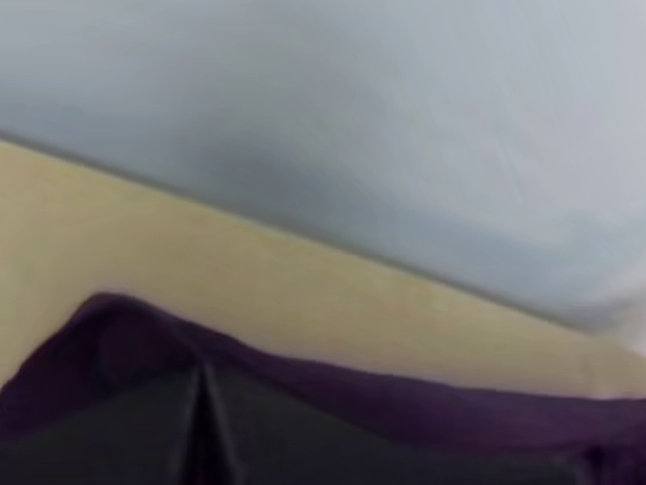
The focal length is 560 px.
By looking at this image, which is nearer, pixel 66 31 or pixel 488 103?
pixel 66 31

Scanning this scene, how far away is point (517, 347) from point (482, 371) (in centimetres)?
6.8

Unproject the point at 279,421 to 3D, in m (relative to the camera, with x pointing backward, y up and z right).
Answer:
(-0.069, -0.023, -0.005)

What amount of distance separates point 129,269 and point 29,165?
7.3cm

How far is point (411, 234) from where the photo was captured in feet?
1.412

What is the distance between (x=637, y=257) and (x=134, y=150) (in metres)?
0.517

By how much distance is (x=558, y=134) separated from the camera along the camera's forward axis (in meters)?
0.323

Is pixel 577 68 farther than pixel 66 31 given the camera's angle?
Yes

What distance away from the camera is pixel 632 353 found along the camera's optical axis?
678 mm

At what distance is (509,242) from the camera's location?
462mm

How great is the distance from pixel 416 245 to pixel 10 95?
1.054ft

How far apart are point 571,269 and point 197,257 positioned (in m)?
0.416

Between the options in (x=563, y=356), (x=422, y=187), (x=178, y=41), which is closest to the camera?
(x=178, y=41)

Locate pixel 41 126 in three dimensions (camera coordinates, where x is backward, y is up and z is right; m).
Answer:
(-0.263, 0.063, -0.147)

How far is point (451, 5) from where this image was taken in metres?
0.225

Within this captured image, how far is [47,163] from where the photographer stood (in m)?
0.249

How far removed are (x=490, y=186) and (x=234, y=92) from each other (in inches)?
7.77

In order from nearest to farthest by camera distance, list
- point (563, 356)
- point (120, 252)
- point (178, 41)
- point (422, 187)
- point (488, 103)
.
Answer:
point (178, 41)
point (120, 252)
point (488, 103)
point (422, 187)
point (563, 356)

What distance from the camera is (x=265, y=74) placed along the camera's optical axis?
257mm

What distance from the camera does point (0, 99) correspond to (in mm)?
239

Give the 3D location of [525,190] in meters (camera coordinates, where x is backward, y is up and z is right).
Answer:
(-0.386, 0.036, 0.150)

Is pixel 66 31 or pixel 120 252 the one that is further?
pixel 120 252

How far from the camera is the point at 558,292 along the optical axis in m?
0.604
